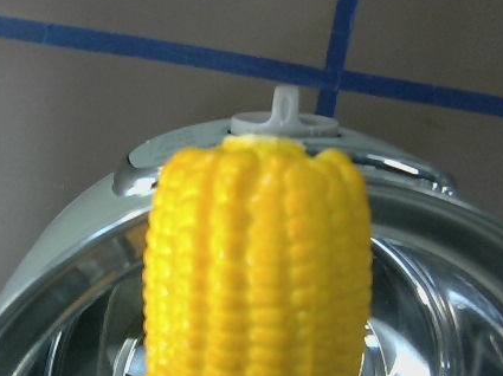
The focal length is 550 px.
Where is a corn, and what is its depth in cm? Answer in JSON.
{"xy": [257, 273], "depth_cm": 10.7}
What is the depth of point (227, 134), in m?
0.236
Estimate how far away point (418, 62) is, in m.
0.277
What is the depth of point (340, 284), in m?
0.112
